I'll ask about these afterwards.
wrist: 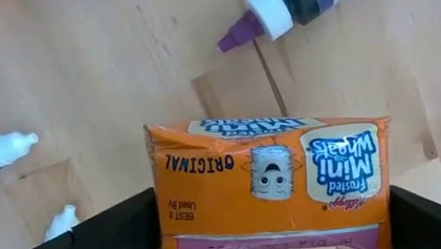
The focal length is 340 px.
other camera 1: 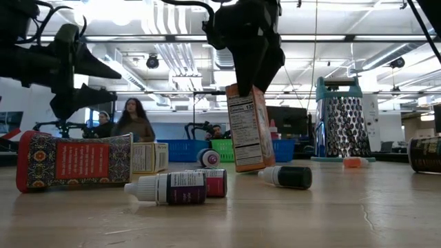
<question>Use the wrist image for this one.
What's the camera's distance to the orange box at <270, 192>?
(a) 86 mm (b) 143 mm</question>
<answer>(a)</answer>
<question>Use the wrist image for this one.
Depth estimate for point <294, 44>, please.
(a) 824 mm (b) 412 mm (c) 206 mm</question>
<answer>(c)</answer>
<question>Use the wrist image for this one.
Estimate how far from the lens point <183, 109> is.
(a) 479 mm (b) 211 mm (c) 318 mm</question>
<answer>(b)</answer>
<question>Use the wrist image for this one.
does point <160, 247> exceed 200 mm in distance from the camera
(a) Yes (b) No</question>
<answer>(b)</answer>
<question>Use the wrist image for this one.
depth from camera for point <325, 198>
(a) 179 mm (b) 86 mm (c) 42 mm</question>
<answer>(b)</answer>
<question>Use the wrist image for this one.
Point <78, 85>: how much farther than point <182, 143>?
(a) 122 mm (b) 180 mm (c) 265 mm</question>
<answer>(a)</answer>
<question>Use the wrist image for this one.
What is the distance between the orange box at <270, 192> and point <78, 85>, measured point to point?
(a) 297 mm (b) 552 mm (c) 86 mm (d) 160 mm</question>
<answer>(d)</answer>
